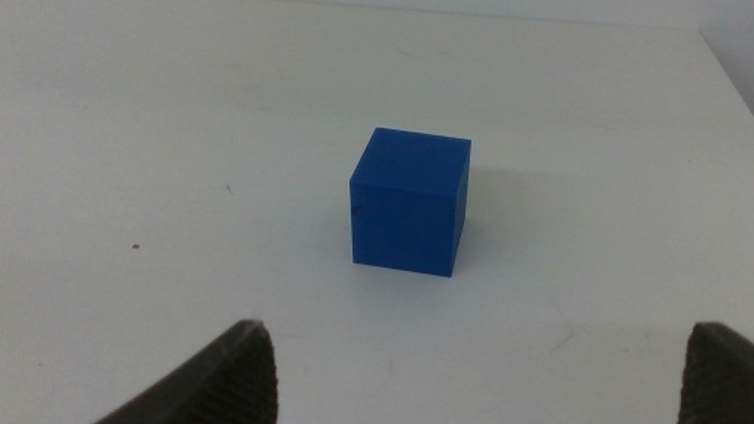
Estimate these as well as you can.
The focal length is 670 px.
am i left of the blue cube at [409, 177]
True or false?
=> False
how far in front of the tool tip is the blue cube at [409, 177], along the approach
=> Approx. 187 millimetres
